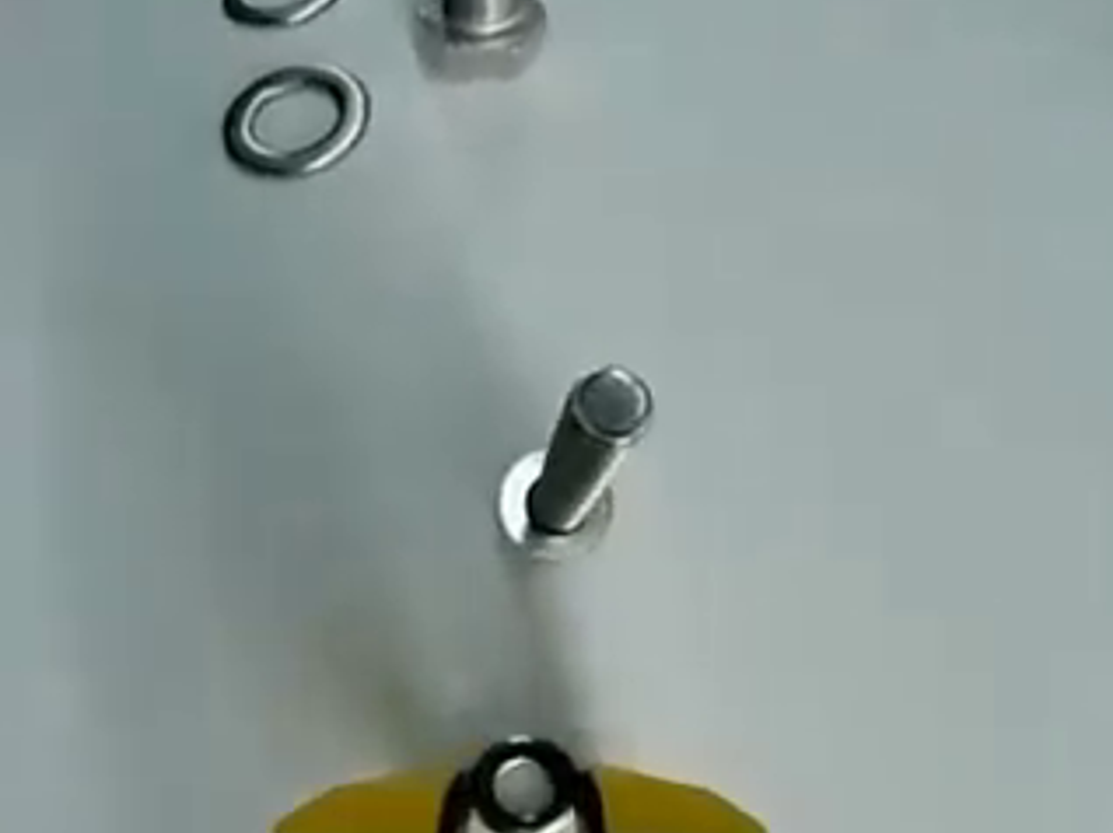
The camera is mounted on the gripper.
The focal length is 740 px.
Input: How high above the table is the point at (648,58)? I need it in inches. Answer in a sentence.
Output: Its height is 0.0 in.
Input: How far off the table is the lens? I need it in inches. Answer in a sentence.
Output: The camera is at 5.3 in.
